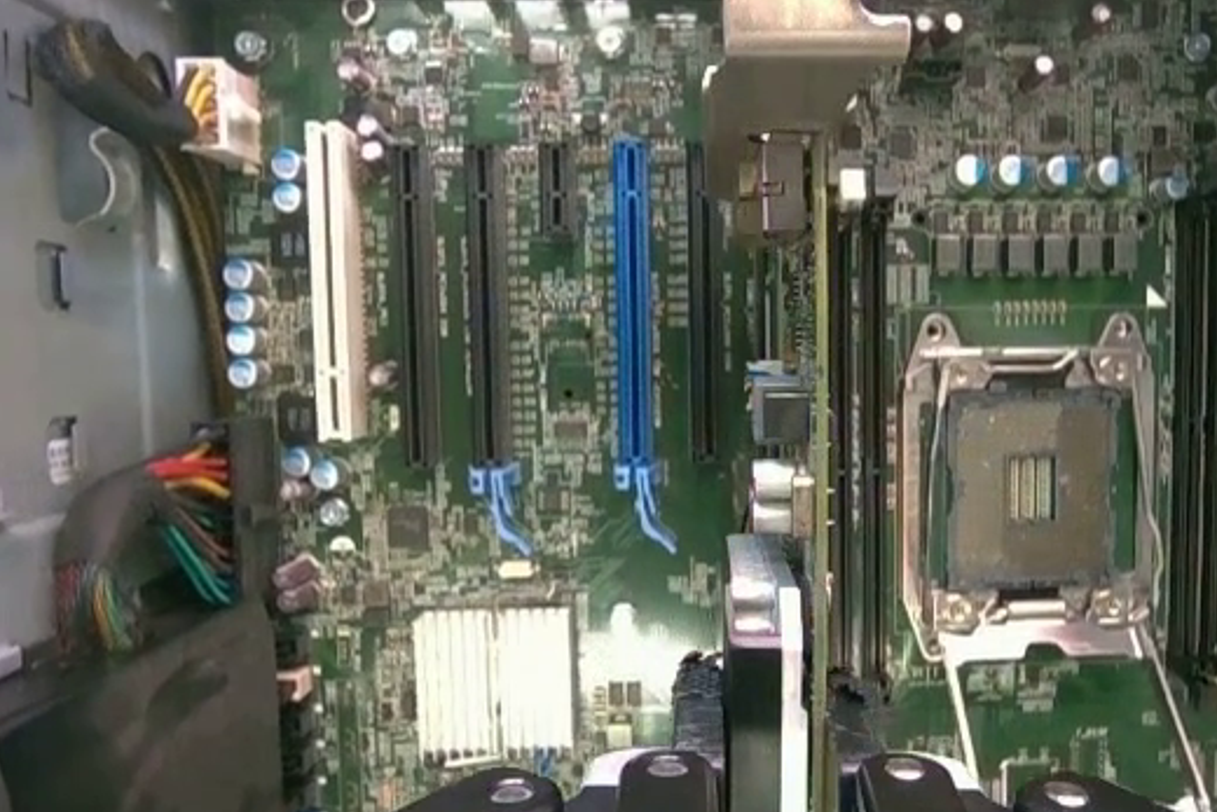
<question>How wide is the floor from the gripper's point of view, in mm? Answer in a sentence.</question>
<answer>I don't see the floor anywhere in the frame.</answer>
